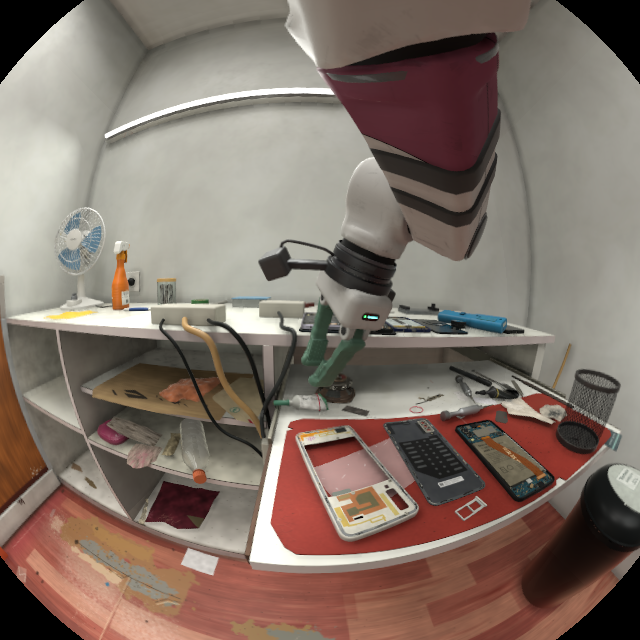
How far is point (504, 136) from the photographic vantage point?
2.375ft

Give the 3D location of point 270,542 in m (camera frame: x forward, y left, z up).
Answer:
(0.125, 0.038, -0.171)

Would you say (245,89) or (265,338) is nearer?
(265,338)

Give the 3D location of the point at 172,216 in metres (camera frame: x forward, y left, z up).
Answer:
(0.754, 0.577, 0.405)

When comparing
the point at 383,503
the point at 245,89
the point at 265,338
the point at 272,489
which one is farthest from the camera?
the point at 245,89

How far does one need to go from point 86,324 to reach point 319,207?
77.9cm

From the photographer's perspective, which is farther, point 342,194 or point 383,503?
point 342,194

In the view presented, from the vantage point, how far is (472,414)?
306 millimetres

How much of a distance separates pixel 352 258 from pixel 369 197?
0.05 m

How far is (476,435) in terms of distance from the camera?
24.5 centimetres

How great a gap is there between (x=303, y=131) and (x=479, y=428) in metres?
1.03

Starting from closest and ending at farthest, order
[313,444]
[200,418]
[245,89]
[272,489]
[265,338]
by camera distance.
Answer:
[272,489] → [313,444] → [265,338] → [200,418] → [245,89]

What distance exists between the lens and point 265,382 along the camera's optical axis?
37.0 cm

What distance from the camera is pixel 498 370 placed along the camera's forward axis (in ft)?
1.60

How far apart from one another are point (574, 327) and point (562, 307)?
0.11 meters

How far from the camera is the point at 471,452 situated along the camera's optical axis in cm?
22.0

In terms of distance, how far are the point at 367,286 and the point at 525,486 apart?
27.1cm

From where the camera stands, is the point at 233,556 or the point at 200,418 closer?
the point at 200,418

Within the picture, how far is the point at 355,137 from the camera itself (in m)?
0.73

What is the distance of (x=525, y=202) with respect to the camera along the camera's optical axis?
2.579 feet

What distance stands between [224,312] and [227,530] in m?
0.75

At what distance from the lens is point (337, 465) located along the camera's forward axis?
223mm

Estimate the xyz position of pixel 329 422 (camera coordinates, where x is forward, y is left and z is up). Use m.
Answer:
(0.311, -0.013, -0.142)
